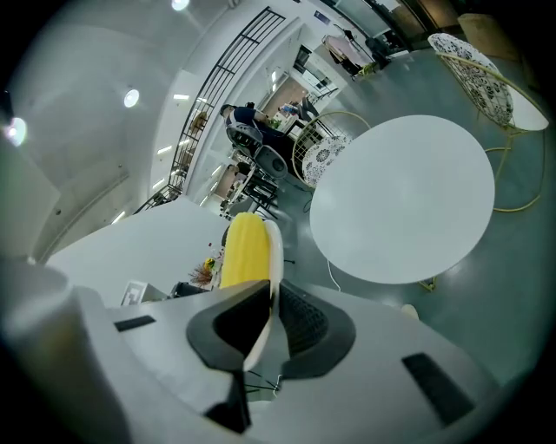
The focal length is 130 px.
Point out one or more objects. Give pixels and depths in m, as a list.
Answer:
- corn (243, 251): 0.128 m

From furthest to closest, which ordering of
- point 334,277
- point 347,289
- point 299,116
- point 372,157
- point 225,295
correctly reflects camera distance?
1. point 299,116
2. point 334,277
3. point 347,289
4. point 372,157
5. point 225,295

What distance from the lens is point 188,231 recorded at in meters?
2.741

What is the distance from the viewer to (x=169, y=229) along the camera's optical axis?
7.995 feet

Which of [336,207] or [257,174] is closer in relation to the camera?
[336,207]

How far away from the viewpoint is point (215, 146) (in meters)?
4.212

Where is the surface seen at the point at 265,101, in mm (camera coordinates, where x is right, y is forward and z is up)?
(-460, 4074, 4577)

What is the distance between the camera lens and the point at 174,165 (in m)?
4.441

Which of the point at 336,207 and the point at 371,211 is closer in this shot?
the point at 371,211

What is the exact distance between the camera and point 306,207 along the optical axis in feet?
5.829

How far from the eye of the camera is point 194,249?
249.6 centimetres

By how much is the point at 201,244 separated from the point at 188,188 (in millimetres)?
3605

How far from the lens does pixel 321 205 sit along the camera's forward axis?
431mm

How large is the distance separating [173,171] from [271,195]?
186.96 inches

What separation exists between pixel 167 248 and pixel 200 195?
12.146 feet

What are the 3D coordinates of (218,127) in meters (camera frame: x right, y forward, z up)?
(-2.020, 3.766, 3.128)

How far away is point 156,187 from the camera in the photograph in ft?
14.316

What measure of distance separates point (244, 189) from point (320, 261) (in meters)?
2.413
